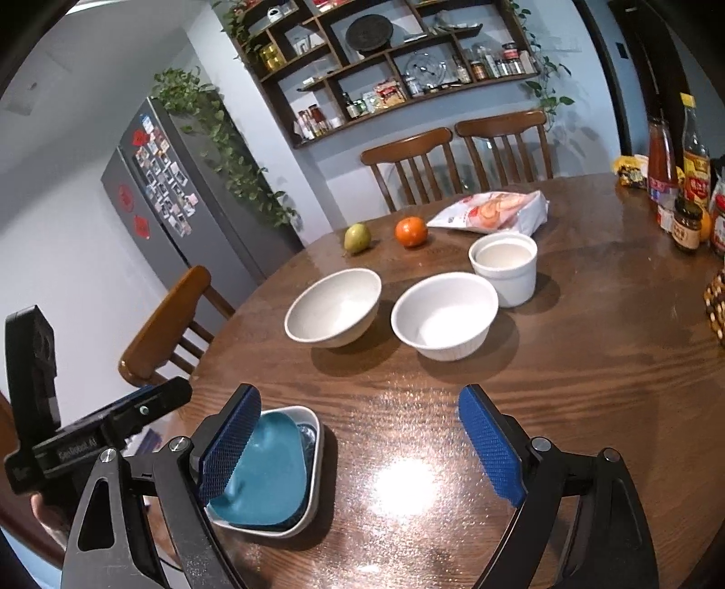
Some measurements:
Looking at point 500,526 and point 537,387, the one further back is point 537,387.
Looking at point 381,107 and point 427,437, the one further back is point 381,107.
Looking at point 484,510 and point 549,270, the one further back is point 549,270.
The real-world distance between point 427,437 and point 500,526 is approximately 10.7 cm.
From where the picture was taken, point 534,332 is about 25.4 cm away.
